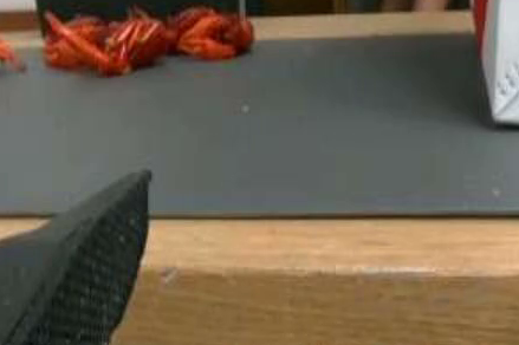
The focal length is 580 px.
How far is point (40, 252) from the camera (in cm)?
8.6
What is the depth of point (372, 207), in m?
0.200
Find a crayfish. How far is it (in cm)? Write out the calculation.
Location: (93, 43)
Edge pixels: (45, 45), (254, 34)
Apparent size = √((254 - 45)² + (45 - 34)²) = 209 px
Physical size ≈ 18.3 cm
Distance from the camera = focal length × physical size / apparent size = 580 × 18.3 / 209 = 50.8 cm
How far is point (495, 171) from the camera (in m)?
0.226
